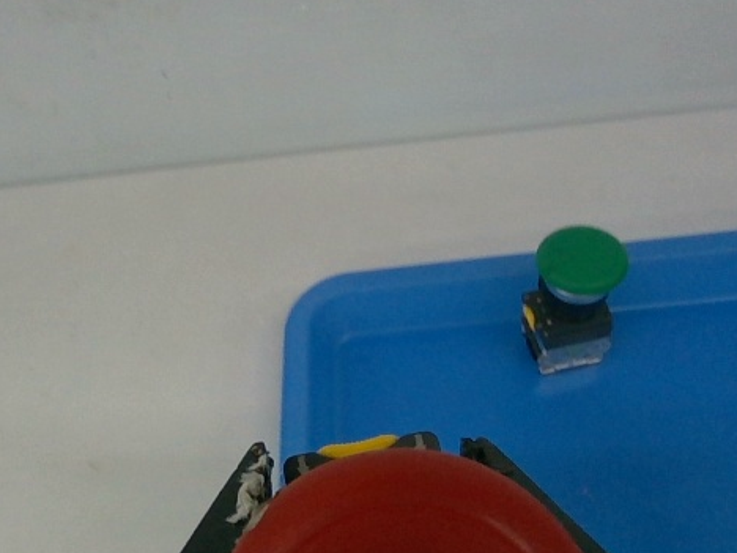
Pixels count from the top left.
the green button grip opening	3.7 centimetres
the green button depth from viewpoint	27.8 centimetres
